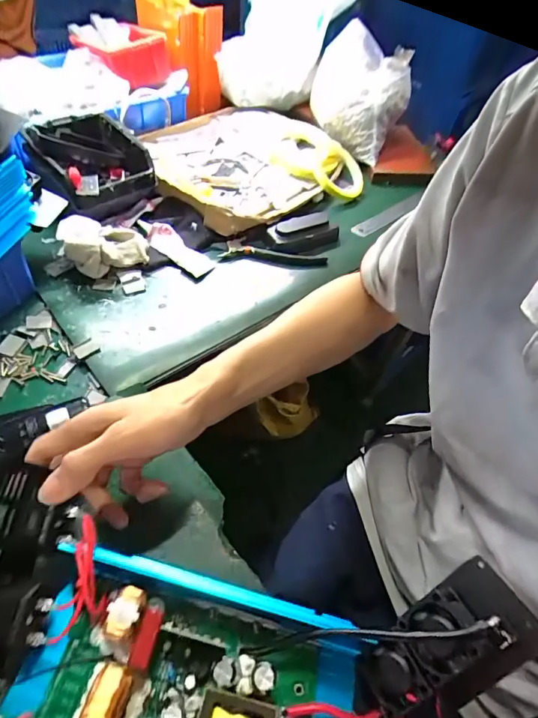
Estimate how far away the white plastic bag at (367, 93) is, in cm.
69.5
